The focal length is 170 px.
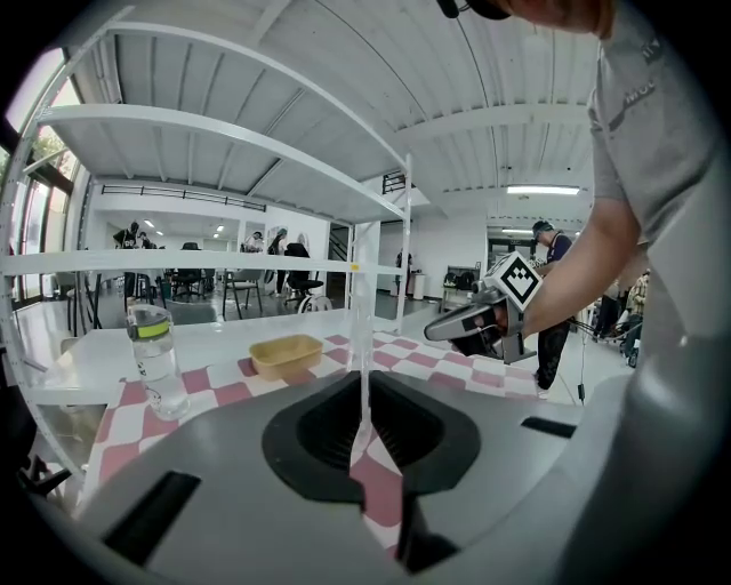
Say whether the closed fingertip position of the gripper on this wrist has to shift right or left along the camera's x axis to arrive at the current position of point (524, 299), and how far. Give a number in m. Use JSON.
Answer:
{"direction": "right", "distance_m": 0.220}

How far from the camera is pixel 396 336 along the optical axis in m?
0.631

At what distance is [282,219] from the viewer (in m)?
4.460

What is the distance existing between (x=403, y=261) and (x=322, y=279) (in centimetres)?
248.8

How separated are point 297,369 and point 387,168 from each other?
1.500 metres

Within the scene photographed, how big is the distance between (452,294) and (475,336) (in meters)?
4.585

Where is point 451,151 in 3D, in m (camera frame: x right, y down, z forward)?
(1.310, -2.079, 2.030)

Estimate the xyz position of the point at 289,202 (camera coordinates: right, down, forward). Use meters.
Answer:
(-0.524, -0.608, 1.084)

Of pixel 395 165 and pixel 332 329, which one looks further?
pixel 395 165

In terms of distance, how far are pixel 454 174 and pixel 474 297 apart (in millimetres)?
3491

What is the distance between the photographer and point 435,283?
4.662 m

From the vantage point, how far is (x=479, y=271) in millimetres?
4019

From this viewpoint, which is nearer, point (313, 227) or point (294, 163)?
point (294, 163)

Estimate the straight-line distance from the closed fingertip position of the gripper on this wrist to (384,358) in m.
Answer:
0.378

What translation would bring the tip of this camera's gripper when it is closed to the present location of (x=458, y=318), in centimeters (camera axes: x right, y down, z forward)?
(13.1, -1.1, 12.7)

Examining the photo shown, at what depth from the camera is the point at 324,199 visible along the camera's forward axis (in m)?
1.012

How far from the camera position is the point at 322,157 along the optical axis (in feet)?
3.677

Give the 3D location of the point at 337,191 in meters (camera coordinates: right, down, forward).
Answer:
(-0.148, -0.538, 0.868)

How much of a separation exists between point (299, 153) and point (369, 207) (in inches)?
24.09

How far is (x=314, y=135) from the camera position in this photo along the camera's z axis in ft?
2.848

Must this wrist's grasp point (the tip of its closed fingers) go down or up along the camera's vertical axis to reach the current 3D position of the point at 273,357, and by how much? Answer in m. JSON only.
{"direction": "down", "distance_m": 0.120}

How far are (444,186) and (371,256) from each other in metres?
2.864

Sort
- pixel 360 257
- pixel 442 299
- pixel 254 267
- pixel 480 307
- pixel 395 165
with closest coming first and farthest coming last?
pixel 480 307
pixel 254 267
pixel 395 165
pixel 360 257
pixel 442 299

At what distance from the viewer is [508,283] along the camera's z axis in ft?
0.670

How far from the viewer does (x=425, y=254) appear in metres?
4.725

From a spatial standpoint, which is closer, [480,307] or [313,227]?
[480,307]

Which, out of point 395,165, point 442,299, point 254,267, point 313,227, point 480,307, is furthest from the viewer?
point 442,299
